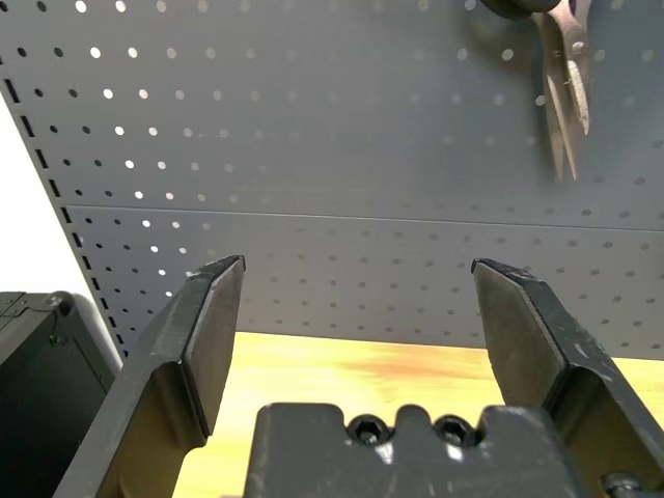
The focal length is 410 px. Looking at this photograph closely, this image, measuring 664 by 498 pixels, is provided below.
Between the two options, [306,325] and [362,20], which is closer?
[362,20]

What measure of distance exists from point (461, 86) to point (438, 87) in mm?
13

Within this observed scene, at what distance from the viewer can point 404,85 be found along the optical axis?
0.770 ft

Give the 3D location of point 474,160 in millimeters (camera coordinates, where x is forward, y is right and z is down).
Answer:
(254, 90, -55)

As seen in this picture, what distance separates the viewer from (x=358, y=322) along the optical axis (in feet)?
1.123

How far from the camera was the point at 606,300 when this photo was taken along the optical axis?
30.3 centimetres

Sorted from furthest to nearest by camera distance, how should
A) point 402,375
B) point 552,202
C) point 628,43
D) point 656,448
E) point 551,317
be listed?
point 402,375 → point 552,202 → point 628,43 → point 551,317 → point 656,448

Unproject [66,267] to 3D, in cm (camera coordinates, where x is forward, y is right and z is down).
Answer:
(54.8, -35.6, 2.6)

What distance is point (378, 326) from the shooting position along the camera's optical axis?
34.2 cm

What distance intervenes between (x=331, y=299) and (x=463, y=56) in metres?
0.196

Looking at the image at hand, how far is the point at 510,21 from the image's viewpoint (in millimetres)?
210

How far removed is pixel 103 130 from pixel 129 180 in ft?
0.120

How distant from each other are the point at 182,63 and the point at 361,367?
253 millimetres

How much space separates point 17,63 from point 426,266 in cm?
29.9

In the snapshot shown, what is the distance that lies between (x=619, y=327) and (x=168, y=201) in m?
0.358

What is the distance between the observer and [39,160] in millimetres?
291

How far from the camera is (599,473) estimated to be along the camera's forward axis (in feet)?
0.232

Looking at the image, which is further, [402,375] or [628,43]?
[402,375]

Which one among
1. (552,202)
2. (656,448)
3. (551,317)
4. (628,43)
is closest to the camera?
(656,448)

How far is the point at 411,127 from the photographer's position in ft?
0.811

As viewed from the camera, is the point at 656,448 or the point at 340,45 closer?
the point at 656,448

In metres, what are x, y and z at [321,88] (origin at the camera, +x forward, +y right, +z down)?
(0.240, -0.005, -0.094)

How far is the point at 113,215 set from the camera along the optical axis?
30.9 centimetres
